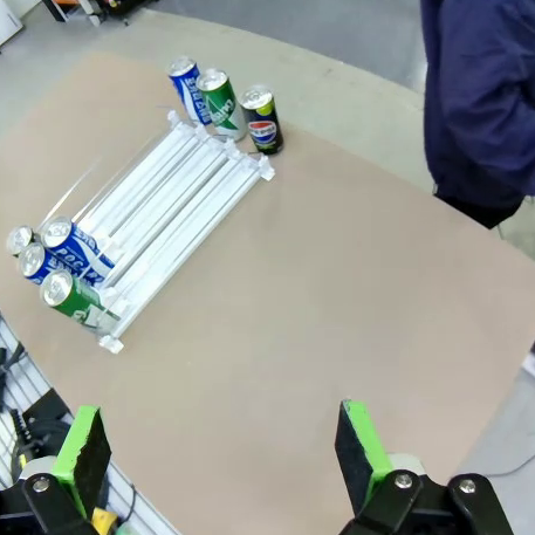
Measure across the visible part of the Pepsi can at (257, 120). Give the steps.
Real span ≈ 4.7 cm
Endpoints: (247, 124), (277, 115)
Span in the image = sqrt((277 - 247)^2 + (124 - 115)^2) = 31 px
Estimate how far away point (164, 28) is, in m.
2.447
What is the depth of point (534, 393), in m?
1.182
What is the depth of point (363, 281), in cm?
56.4
